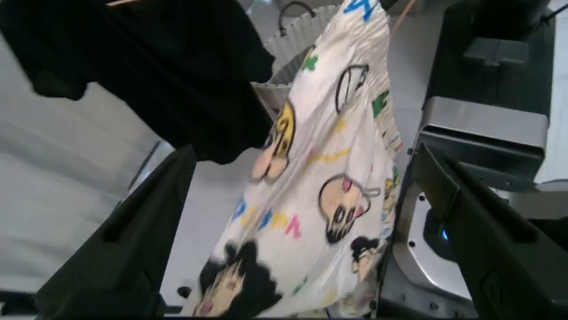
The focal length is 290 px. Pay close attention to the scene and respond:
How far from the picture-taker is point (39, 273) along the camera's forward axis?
1.243 meters

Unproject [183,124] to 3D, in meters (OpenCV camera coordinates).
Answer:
(-0.287, -0.110, 0.824)

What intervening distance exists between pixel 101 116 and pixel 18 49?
0.837 m

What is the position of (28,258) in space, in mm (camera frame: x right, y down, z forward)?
(-1085, 407, 1209)

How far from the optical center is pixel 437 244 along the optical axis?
358 millimetres

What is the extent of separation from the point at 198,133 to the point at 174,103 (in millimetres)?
141

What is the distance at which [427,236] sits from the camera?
36.4cm

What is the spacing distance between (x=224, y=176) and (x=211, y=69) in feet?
2.746

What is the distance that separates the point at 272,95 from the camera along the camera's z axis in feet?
3.187

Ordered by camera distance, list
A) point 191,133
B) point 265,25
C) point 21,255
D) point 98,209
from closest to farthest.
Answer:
1. point 191,133
2. point 21,255
3. point 98,209
4. point 265,25

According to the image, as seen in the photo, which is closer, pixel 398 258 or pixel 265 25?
pixel 398 258

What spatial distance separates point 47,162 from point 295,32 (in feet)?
3.792

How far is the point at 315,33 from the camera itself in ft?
3.821

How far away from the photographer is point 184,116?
0.798 meters

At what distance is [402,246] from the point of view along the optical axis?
0.368 meters

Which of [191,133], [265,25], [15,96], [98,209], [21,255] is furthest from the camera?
[265,25]

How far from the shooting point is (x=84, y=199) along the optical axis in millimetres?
1378

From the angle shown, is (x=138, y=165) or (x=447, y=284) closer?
(x=447, y=284)

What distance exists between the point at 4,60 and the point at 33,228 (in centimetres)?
68.1

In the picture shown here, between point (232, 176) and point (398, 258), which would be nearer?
point (398, 258)

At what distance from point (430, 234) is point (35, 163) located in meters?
1.432

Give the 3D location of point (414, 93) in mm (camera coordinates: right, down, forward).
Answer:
(590, -308, 1285)

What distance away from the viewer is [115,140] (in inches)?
57.18
